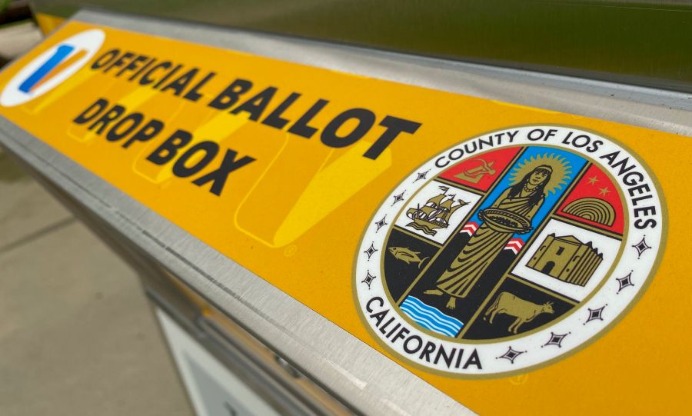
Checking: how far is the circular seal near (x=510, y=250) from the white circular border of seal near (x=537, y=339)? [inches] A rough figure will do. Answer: roughly 2 in
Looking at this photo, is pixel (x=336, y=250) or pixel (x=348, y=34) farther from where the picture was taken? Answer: pixel (x=348, y=34)
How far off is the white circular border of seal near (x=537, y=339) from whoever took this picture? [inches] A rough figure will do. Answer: roughly 14 in
